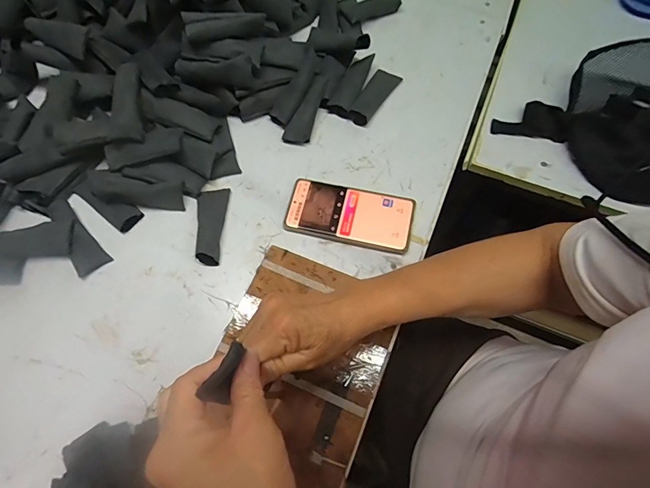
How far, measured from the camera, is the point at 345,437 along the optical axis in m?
0.389

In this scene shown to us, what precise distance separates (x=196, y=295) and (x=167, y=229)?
4.00 inches

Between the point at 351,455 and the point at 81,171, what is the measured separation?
49.7 centimetres

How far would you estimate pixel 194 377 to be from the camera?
212 millimetres

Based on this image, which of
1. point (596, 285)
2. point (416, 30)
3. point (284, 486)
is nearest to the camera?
point (284, 486)

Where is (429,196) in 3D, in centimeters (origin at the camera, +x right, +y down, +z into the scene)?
(13.8, -6.3, 49.6)

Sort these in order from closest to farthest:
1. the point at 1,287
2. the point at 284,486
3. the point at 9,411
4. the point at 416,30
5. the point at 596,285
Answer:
the point at 284,486 < the point at 596,285 < the point at 9,411 < the point at 1,287 < the point at 416,30

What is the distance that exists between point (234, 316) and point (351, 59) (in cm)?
41.5

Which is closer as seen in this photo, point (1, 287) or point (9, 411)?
point (9, 411)

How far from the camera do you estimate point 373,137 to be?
1.739 feet

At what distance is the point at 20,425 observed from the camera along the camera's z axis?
16.13 inches

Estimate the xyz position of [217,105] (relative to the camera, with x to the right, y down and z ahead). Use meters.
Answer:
(-0.150, -0.194, 0.523)

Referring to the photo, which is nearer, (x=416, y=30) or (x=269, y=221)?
(x=269, y=221)

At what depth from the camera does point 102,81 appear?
0.531 m

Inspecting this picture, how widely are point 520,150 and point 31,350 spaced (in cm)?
66.7

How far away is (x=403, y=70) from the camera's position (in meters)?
0.575

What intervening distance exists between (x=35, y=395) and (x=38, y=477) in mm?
84

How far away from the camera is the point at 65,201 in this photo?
1.637 ft

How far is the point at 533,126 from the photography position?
506 mm

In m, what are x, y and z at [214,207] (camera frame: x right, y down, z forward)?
(-0.146, -0.049, 0.494)

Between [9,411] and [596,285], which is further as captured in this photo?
[9,411]

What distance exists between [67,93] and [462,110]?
1.806ft

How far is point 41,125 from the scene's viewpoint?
50.1 centimetres
